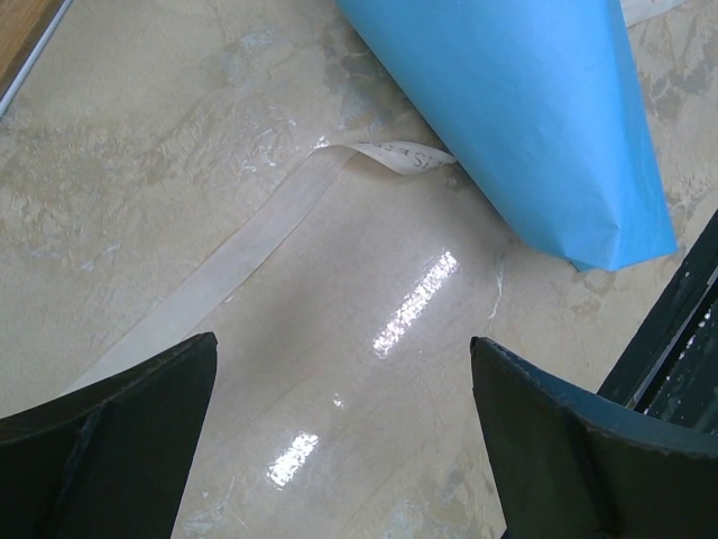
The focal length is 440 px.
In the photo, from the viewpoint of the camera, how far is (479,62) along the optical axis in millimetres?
218

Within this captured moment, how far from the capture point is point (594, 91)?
0.662ft

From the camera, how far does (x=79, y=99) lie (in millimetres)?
258

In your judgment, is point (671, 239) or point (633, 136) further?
point (671, 239)

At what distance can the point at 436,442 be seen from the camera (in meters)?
0.298

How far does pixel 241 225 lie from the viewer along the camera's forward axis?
0.276 m

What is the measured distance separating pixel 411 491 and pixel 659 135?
0.329 metres

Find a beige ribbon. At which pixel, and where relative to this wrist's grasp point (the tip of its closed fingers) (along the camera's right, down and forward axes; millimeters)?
(258, 246), offset (-60, -41, 129)

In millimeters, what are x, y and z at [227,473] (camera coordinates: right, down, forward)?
(-87, 124, 270)

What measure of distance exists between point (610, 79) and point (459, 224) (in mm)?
128

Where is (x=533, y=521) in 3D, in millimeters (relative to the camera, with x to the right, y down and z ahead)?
(37, 55, 96)

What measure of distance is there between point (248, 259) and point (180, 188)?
2.38 inches

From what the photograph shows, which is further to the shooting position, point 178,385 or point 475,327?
point 475,327

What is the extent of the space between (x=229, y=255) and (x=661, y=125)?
34.4 cm

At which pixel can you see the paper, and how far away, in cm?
(526, 112), 21.8 cm

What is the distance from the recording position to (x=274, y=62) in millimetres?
282

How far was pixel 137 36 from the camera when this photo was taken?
0.266m

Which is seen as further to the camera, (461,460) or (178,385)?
(461,460)

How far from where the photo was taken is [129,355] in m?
0.260
